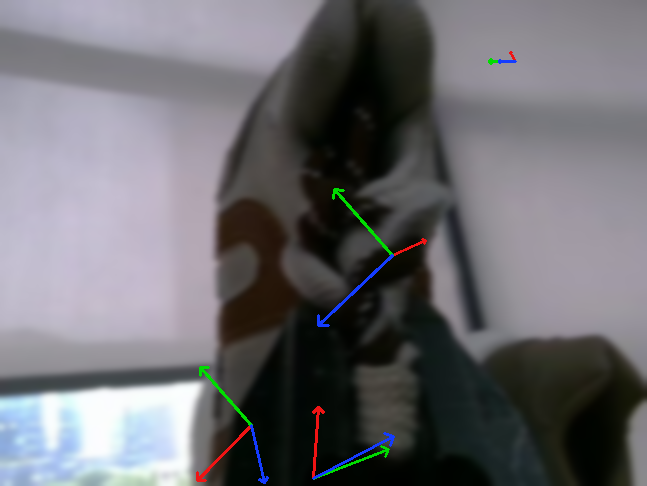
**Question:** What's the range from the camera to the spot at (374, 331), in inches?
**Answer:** 3in.

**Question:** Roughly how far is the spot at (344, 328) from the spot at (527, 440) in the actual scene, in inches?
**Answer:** 1in.

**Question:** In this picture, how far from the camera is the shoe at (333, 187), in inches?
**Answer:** 3in.

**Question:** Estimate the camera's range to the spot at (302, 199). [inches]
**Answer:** 4in.

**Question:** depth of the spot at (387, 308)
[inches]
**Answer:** 3in.

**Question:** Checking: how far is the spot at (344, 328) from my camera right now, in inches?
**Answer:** 3in.

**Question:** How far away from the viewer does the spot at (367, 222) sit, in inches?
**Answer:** 3in.

